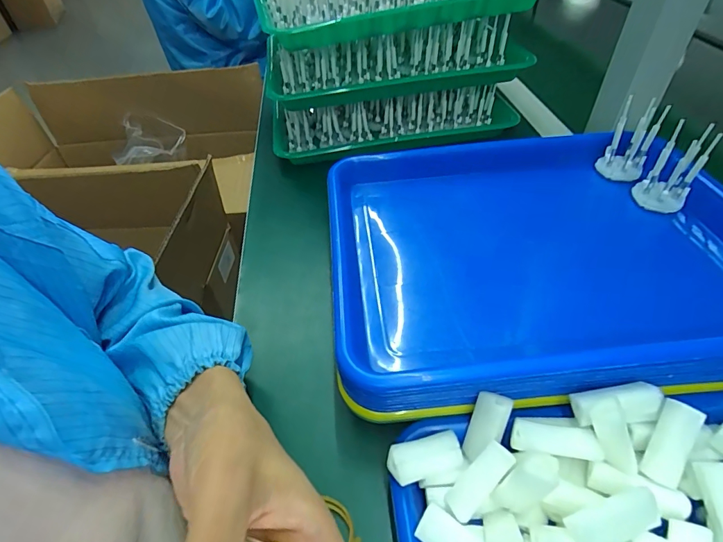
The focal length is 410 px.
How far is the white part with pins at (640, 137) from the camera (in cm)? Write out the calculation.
Edges: (654, 98), (612, 181)
Actual span ≈ 8.6 cm
Span in the image = √((654 − 612)² + (181 − 98)²) = 93 px
Distance from the camera = focal length × actual span / span in the image = 410 × 8.6 / 93 = 37.9 cm
